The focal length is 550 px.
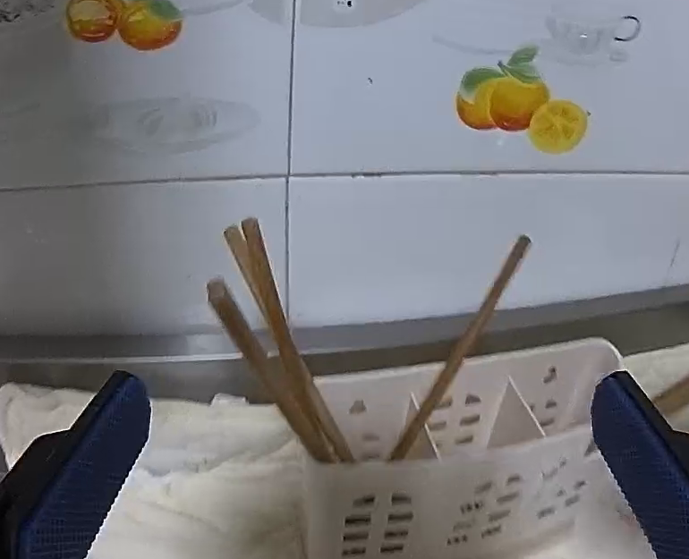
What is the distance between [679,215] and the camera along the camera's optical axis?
15.66 inches

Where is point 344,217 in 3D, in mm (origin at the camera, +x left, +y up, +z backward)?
(0, 38, -340)

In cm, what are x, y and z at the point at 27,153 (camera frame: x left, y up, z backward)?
(18.6, 6.8, -27.8)

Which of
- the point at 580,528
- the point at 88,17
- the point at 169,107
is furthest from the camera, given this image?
the point at 580,528

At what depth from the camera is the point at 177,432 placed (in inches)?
13.23

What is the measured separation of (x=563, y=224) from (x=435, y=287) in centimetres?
10.5

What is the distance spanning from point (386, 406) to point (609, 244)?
227 mm

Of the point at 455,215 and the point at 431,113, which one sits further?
the point at 455,215

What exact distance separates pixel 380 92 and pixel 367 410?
7.09 inches

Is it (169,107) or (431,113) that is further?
(431,113)

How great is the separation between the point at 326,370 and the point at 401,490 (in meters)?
0.122

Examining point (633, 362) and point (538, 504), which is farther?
point (633, 362)

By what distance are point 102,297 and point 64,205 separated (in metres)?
0.067

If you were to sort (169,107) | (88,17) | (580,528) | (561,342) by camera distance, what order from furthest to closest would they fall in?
(561,342) > (580,528) > (169,107) > (88,17)

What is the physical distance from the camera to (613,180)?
0.365 metres

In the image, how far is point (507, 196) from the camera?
355 millimetres

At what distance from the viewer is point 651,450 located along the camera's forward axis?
83 mm

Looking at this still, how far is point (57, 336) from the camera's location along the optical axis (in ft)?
1.121

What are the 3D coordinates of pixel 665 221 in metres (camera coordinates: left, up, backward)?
(-0.264, 0.043, -0.398)

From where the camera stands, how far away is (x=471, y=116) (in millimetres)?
319

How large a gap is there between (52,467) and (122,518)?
302 millimetres

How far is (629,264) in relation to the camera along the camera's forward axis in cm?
41.2

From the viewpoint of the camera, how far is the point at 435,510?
0.890 feet
